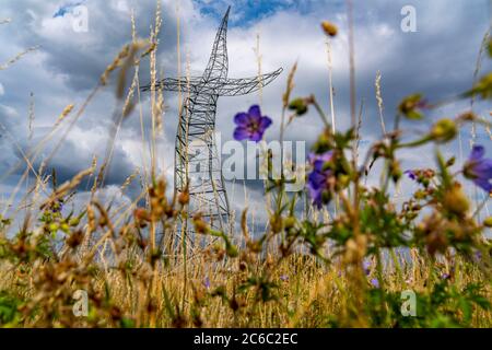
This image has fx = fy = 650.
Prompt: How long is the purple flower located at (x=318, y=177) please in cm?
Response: 3.3

